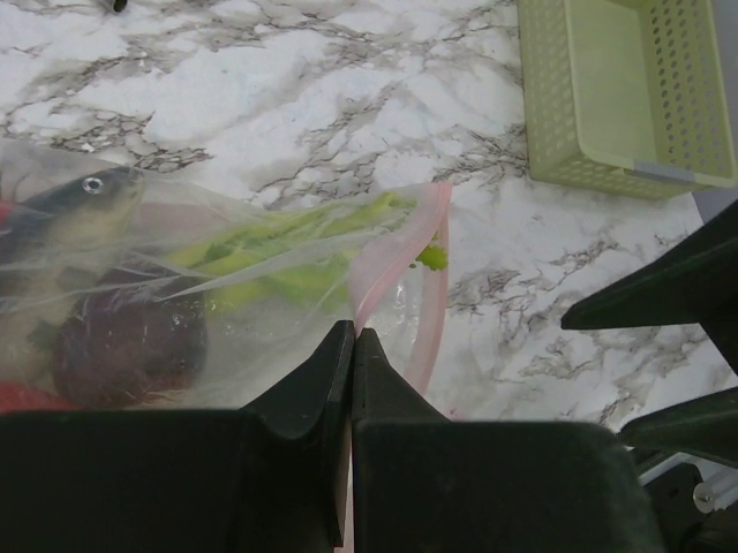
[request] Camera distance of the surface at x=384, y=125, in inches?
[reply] Around 17.2 inches
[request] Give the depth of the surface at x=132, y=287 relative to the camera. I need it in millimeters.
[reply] Around 306 millimeters
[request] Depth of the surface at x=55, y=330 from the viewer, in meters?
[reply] Around 0.283 meters
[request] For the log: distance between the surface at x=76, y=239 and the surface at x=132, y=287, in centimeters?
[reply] Around 5.5 centimeters
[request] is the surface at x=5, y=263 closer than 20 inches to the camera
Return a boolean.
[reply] True
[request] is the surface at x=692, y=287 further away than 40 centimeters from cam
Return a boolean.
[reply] False
